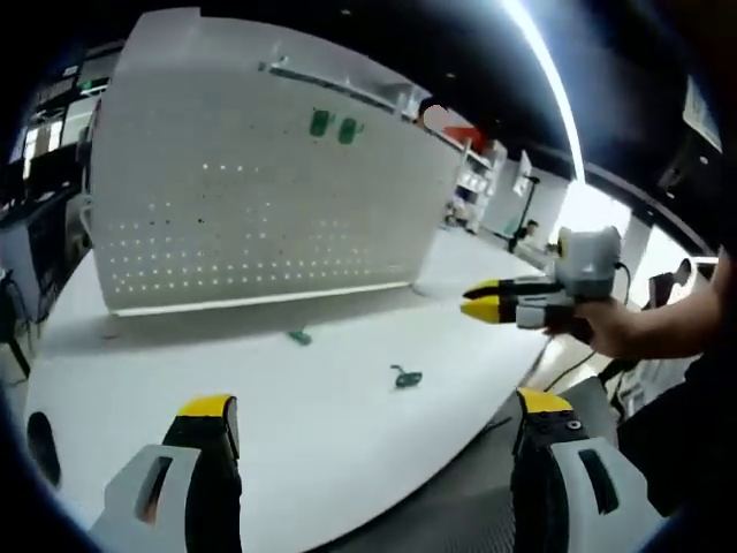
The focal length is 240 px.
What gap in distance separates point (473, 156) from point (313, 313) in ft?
13.407

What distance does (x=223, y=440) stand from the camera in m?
0.062

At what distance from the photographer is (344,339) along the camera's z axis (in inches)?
15.48

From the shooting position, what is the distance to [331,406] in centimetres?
27.2

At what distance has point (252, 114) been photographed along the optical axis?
24.2 centimetres

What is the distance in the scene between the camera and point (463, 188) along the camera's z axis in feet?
12.280

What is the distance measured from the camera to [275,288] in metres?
0.416

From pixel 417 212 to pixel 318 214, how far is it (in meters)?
0.240

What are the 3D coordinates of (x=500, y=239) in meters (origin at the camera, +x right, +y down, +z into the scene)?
(1.177, -0.395, 2.013)

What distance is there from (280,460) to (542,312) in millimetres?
307

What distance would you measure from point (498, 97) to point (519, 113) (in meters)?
0.516

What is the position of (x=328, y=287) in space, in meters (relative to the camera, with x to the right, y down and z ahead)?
(-0.088, 0.011, 0.491)

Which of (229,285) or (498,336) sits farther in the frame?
(498,336)

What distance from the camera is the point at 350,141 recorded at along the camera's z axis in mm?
350

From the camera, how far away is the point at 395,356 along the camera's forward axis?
39.0cm

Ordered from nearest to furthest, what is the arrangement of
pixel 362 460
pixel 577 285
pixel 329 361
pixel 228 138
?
1. pixel 577 285
2. pixel 362 460
3. pixel 228 138
4. pixel 329 361

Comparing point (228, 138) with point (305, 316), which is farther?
point (305, 316)

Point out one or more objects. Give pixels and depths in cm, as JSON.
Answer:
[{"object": "white table", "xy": [323, 449], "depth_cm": 21.5}, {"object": "loose hook", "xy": [405, 377], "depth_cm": 32.9}, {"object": "white pegboard", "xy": [253, 196], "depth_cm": 31.0}]
